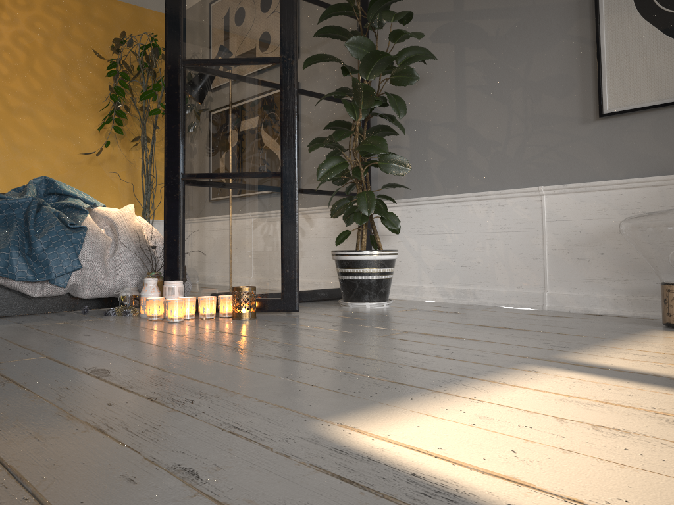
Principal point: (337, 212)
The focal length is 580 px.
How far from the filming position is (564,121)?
9.16 ft

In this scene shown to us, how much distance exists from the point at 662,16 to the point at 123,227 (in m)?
2.75

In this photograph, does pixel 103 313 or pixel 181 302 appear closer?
pixel 181 302

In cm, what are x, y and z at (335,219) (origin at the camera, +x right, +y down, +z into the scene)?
(-1, 4, 351)

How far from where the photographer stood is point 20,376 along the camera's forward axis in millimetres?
1440

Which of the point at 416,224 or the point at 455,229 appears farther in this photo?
the point at 416,224

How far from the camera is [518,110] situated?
2.97m

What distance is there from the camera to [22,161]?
4782 mm

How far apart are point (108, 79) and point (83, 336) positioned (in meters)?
3.81

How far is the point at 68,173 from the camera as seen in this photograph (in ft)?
16.5

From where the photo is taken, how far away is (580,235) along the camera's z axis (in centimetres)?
272

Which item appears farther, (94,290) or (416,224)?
(416,224)

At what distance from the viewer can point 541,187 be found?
9.30 feet

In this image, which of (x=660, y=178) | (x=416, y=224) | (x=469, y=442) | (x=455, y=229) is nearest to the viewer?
(x=469, y=442)

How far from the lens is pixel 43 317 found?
2726 mm

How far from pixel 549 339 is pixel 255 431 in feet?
4.09

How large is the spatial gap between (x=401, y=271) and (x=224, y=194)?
126 centimetres

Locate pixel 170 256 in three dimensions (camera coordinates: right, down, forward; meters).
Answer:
(-0.79, 0.21, 2.76)

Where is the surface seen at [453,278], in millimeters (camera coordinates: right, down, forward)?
(648, 365, 3230)

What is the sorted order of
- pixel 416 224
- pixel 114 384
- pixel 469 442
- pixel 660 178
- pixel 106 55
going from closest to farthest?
pixel 469 442 < pixel 114 384 < pixel 660 178 < pixel 416 224 < pixel 106 55

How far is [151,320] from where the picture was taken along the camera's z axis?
252cm

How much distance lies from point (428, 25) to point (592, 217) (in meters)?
1.50

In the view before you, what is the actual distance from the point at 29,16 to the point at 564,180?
176 inches
